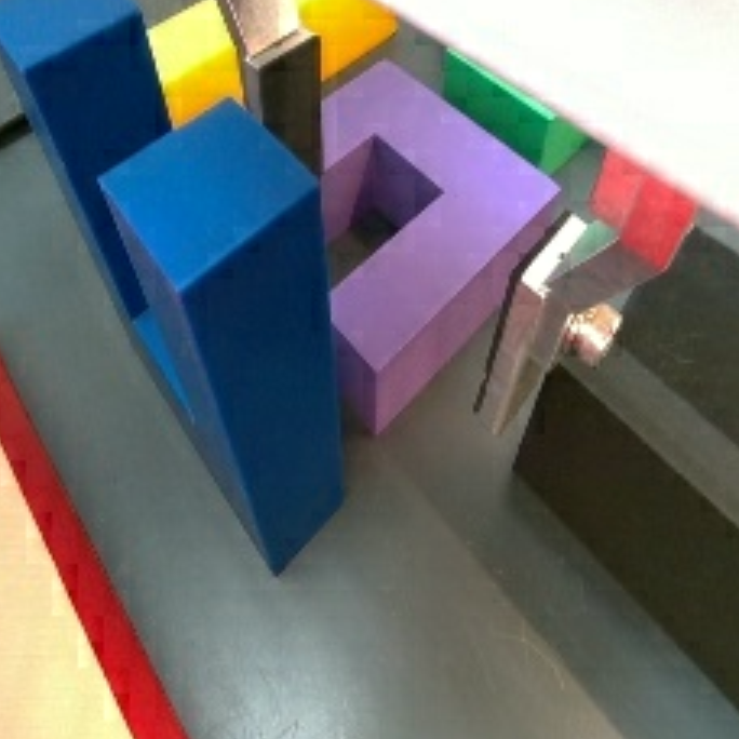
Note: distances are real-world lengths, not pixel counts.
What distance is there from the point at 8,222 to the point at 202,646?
0.625 feet

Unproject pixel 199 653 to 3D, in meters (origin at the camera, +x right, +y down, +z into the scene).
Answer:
(-0.052, 0.065, 0.151)

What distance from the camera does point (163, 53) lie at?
0.23 meters

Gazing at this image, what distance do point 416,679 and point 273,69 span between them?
0.437ft

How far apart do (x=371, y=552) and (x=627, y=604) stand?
8.1 centimetres

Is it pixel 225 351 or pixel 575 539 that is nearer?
pixel 225 351

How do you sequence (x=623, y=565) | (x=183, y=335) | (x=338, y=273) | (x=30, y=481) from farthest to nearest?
(x=338, y=273), (x=623, y=565), (x=30, y=481), (x=183, y=335)

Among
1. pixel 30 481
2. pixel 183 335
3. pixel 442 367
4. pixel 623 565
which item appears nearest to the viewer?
pixel 183 335

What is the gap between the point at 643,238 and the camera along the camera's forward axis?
0.306 feet

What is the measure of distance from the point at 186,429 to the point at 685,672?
168 millimetres

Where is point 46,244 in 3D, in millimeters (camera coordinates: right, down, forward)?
(-150, -44, 231)

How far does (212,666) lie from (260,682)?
0.051 feet

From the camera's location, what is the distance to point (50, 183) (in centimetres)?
25.1

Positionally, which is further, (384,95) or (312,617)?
(384,95)

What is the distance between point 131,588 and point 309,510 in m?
0.06

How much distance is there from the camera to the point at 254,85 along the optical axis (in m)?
0.13

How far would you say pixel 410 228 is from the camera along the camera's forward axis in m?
0.19

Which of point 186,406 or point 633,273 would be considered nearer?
point 633,273

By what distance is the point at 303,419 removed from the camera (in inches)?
5.03

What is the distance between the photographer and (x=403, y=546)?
0.546ft

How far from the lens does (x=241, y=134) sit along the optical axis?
10.0 centimetres

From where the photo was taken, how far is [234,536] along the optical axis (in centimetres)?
16.8

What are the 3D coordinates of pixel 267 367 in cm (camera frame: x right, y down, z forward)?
(-2.2, 0.0, 10.7)
